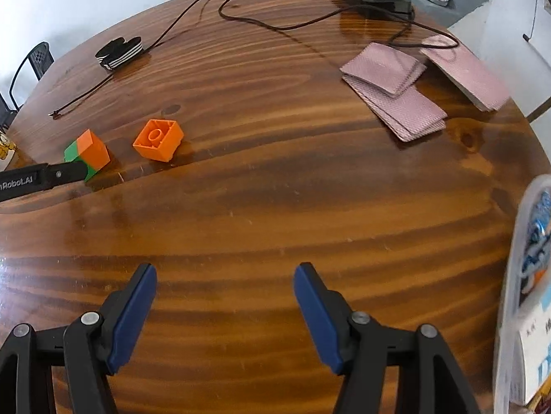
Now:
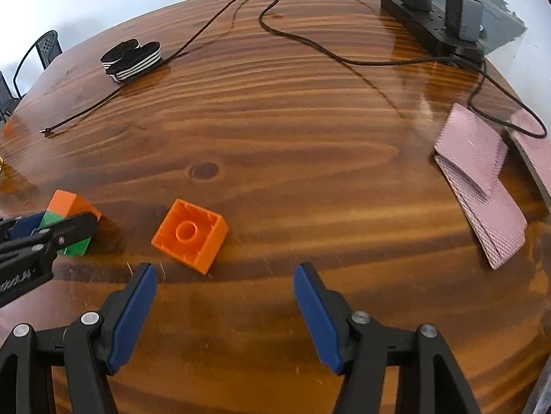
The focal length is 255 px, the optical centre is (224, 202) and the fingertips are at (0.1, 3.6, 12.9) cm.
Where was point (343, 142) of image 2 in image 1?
[269, 77]
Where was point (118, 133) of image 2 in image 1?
[111, 102]
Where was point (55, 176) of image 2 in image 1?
[63, 142]
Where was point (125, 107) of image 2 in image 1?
[115, 86]
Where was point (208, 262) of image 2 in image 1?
[169, 151]
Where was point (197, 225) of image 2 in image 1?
[161, 130]
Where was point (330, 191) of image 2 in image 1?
[253, 106]
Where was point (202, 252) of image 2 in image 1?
[163, 141]
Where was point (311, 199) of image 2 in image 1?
[240, 112]
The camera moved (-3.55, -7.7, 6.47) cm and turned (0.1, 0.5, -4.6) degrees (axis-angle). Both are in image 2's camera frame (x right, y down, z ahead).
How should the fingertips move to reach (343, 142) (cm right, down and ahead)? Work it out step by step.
Same point in image 1: (269, 77)
Lens distortion: too large to triangulate
Depth: about 16.8 cm
Right of the camera: about 8.7 cm
Down from the camera: about -4.4 cm
Offset = (right, down, depth) - fingertips = (8.7, -4.4, 16.8) - (0.1, 3.6, 12.9) = (8.6, -8.0, 3.9) cm
Between the fingers? no
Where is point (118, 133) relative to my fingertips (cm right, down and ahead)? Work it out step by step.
Same point in image 1: (111, 102)
Lens distortion: too large to triangulate
Depth: about 23.7 cm
Right of the camera: about -10.8 cm
Down from the camera: about -7.0 cm
Offset = (right, down, depth) - fingertips = (-10.8, -7.0, 23.7) - (0.1, 3.6, 12.9) = (-10.9, -10.6, 10.8) cm
Between the fingers? no
